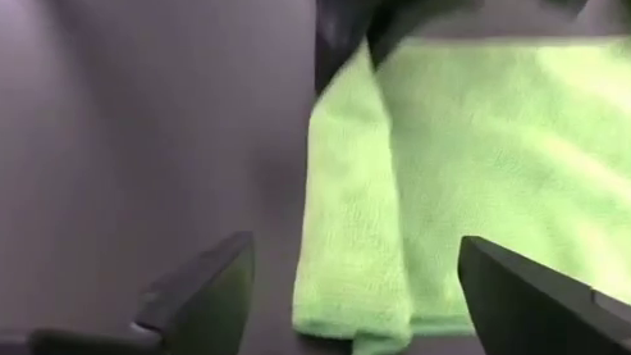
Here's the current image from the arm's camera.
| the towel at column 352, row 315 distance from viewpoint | 153 mm |
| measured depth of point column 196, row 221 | 190 mm |
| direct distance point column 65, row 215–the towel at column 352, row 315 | 139 mm |
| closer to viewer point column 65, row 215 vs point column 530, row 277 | point column 530, row 277 |
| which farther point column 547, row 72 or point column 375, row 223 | point column 547, row 72 |
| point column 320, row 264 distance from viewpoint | 163 mm |
